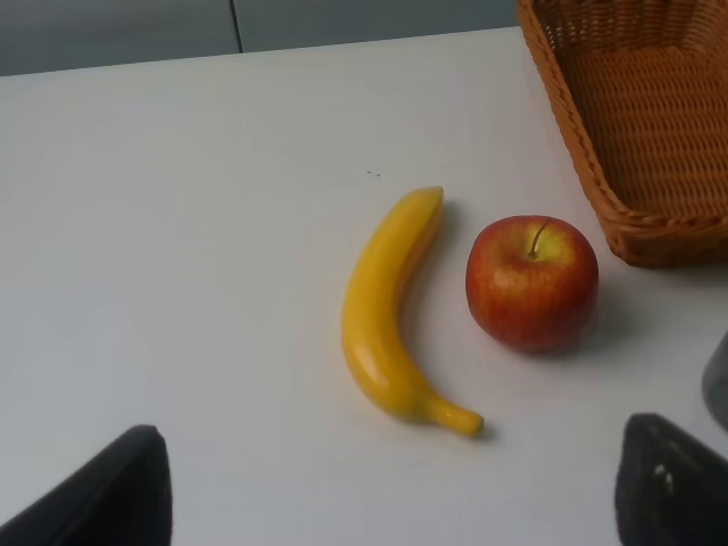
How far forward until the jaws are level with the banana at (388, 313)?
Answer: approximately 28.3 cm
